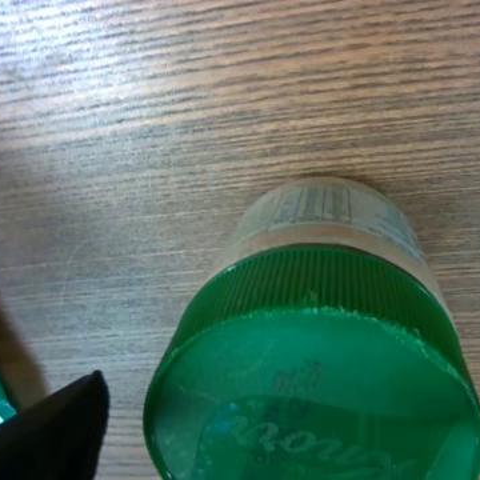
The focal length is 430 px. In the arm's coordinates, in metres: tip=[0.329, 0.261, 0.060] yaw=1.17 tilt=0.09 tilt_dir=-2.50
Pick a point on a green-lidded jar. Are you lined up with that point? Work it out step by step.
Green-lidded jar: pixel (310, 388)
Going straight down, the gripper lands at: (294, 397)
Offset right in the picture ≈ 0.004 m
Offset up in the picture ≈ 0.015 m
Picture right, in the arm's axes = (cos(yaw), sin(yaw)) = (cos(1.17), sin(1.17)) = (0.390, 0.921)
Picture up, in the arm's axes = (-sin(yaw), cos(yaw)) = (-0.921, 0.390)
Move = offset right × picture right + offset up × picture up = 0.004 × (0.390, 0.921) + 0.015 × (-0.921, 0.390) = (-0.012, 0.010) m
Goal = tip + move = (0.329, 0.261) + (-0.012, 0.010) = (0.317, 0.271) m
Distance to move = √((-0.012)² + 0.010²) = 0.016 m
Lined up (within 0.02 m)? 0.016 < 0.02, so yes
